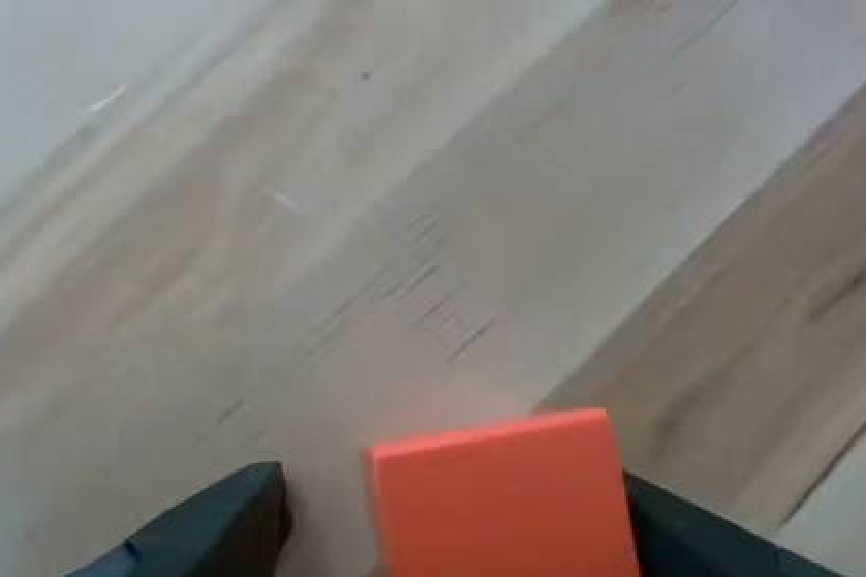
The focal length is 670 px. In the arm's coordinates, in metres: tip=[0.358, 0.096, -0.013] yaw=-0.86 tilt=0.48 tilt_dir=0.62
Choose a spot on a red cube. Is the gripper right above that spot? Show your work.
Red cube: at (505, 540)
Going straight down, the gripper lands at: (440, 495)
Offset right in the image ≈ 0.004 m
Offset up in the image ≈ -0.005 m
Image right, in the arm's axes = (cos(yaw), sin(yaw)) = (cos(-0.86), sin(-0.86)) = (0.652, -0.758)
Image up, in the arm's axes = (-sin(yaw), cos(yaw)) = (0.758, 0.652)
Move = offset right × image right + offset up × image up = 0.004 × (0.652, -0.758) + (-0.005) × (0.758, 0.652) = (-0.001, -0.006) m
Goal = tip + move = (0.358, 0.096) + (-0.001, -0.006) = (0.357, 0.090) m
Length of the move = √((-0.001)² + (-0.006)²) = 0.006 m
Lined up (within 0.02 m)? 0.006 < 0.02, so yes
